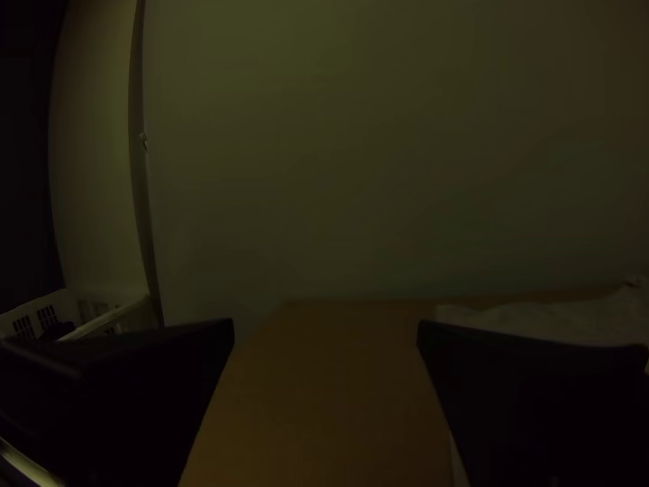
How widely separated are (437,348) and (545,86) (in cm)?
62.5

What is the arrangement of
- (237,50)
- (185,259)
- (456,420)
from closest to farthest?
(456,420) → (237,50) → (185,259)

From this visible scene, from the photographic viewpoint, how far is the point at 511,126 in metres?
0.472

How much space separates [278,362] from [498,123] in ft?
1.771

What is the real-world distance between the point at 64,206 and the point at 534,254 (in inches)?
53.56

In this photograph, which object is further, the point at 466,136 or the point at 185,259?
the point at 185,259

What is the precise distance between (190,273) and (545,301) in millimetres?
738

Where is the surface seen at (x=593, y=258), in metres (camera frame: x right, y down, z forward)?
(0.554, 0.029, 0.463)

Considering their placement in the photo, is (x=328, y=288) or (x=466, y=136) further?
(x=328, y=288)

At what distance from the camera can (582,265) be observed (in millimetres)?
472

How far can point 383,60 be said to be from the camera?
20.00 inches

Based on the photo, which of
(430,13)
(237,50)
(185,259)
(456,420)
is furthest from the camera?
(185,259)

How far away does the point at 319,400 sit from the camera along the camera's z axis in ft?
0.930

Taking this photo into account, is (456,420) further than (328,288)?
No

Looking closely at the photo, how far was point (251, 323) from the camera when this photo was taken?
2.197 feet

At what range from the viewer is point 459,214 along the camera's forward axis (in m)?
0.527

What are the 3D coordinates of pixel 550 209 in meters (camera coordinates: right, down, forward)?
(0.430, -0.066, 0.478)

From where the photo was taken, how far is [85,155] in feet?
2.408

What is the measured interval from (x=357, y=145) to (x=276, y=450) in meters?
0.496

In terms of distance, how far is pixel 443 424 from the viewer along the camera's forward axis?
0.222m

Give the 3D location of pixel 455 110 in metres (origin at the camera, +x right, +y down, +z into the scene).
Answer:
(0.238, -0.243, 0.495)

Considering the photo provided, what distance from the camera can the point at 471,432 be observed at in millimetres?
64

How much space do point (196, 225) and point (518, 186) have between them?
2.211 feet
